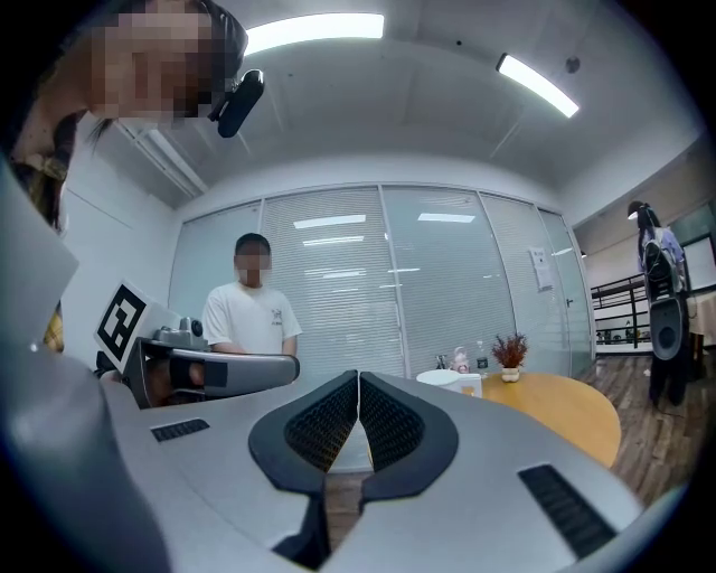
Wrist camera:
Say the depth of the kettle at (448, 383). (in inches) 15.0in.
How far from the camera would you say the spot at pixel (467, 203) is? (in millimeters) 1395mm.
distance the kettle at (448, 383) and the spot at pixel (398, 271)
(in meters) 0.911m.
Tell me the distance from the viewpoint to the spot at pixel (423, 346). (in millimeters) 1110mm.
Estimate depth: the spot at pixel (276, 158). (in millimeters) 1429mm.
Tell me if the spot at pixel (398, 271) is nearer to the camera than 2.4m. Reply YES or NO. YES.
